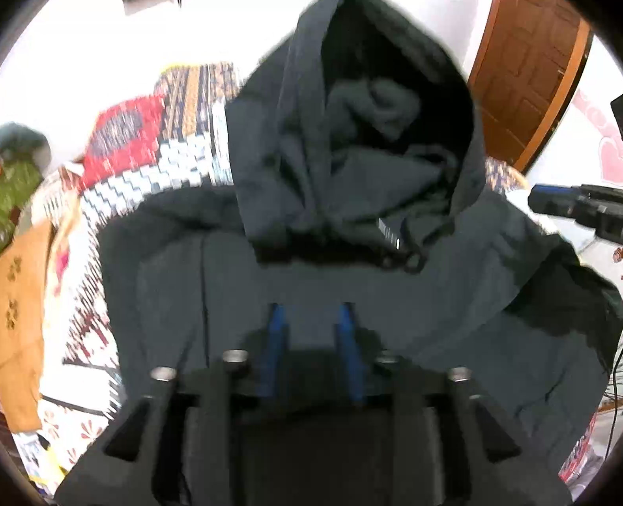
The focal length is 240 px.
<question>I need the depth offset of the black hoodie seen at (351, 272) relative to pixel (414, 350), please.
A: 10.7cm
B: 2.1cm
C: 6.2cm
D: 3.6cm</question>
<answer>D</answer>
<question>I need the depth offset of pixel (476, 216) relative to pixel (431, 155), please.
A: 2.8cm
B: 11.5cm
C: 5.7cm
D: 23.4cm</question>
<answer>C</answer>
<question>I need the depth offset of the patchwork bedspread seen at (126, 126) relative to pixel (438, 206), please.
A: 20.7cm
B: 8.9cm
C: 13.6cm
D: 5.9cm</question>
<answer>B</answer>
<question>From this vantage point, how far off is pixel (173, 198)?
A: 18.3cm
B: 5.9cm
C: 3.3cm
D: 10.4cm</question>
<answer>A</answer>
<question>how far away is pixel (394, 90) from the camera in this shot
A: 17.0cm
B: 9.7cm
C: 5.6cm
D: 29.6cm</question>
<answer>A</answer>
